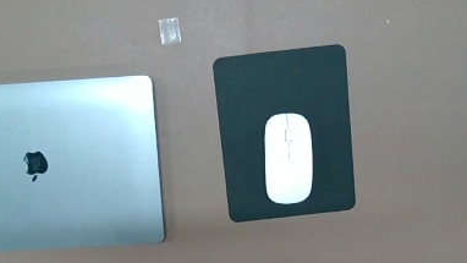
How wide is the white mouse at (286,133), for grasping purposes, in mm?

Best guess: 58 millimetres.

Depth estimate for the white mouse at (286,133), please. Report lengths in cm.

Around 59 centimetres.

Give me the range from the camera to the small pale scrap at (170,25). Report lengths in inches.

22 inches, roughly.

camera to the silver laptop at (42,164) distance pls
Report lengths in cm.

It's about 59 centimetres away.

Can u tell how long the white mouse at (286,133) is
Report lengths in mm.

I'd put the white mouse at (286,133) at 112 millimetres.

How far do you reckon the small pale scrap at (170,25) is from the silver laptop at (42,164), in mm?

That's roughly 234 millimetres.

